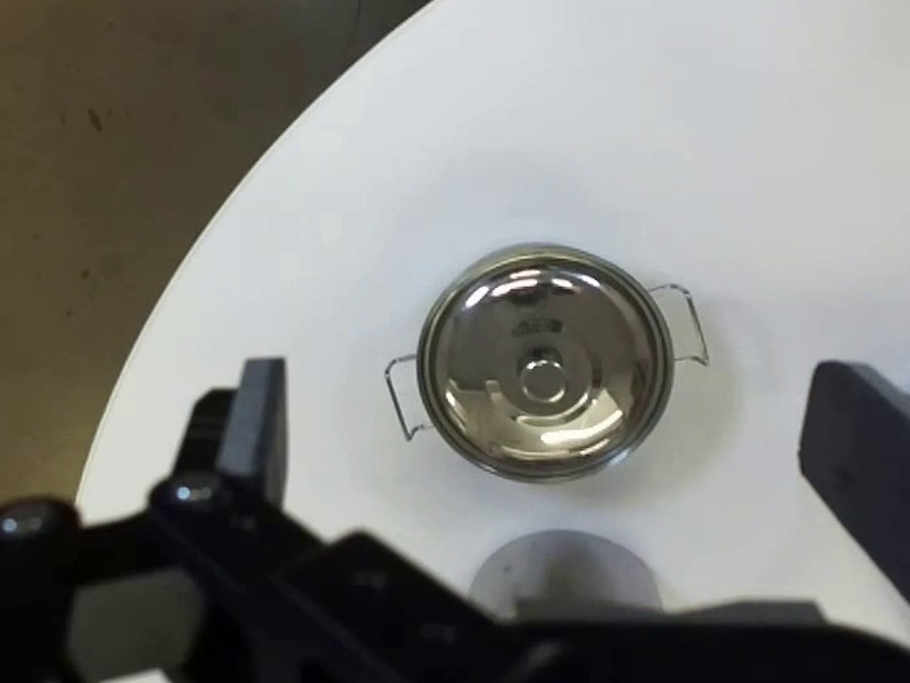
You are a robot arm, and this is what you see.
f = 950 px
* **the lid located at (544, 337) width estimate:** 9.2 cm.
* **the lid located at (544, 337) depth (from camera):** 34.3 cm.
